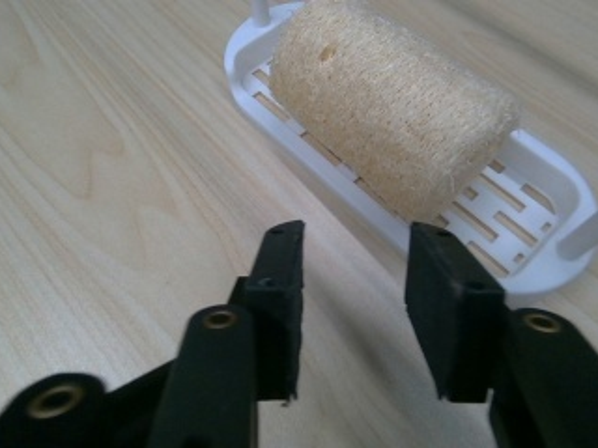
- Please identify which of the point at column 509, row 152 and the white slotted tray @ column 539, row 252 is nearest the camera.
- The white slotted tray @ column 539, row 252
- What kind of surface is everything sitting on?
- It's a light surface with a wood-grain look.
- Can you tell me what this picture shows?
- A black two-fingered gripper is reaching toward a tan loofah resting in a white slotted plastic tray.
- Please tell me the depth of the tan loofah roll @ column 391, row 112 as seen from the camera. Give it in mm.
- About 122 millimetres
